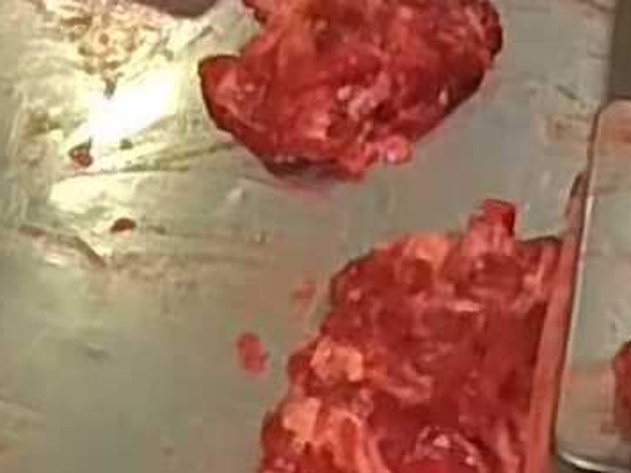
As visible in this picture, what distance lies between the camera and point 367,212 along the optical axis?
0.709 metres

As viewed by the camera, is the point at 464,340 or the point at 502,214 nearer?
the point at 464,340

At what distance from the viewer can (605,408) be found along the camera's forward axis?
50.6 centimetres

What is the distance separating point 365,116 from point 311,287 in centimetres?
10.6

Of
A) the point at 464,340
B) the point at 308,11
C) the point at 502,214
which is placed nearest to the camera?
the point at 464,340

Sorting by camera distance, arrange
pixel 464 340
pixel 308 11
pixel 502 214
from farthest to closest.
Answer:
pixel 308 11
pixel 502 214
pixel 464 340

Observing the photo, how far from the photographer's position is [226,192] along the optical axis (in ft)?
2.354

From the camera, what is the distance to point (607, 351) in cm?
51.9

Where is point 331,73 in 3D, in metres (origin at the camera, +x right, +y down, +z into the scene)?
(0.009, -0.088, 0.734)

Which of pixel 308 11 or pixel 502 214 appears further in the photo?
pixel 308 11

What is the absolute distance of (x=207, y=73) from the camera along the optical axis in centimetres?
76.5

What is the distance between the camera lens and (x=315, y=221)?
2.310 ft

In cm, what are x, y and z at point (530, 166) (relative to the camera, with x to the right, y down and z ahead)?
(11.6, -3.8, 73.1)

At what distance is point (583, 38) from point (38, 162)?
0.315 m

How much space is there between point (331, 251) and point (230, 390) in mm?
93

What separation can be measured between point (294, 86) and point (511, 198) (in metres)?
0.132

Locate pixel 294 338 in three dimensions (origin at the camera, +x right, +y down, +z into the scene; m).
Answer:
(-0.010, 0.050, 0.663)

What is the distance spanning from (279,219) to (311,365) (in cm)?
9.8

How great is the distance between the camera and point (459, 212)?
717mm

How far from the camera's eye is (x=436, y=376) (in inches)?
24.09

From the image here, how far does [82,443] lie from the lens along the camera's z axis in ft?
2.105

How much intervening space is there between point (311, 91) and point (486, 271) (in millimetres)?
148
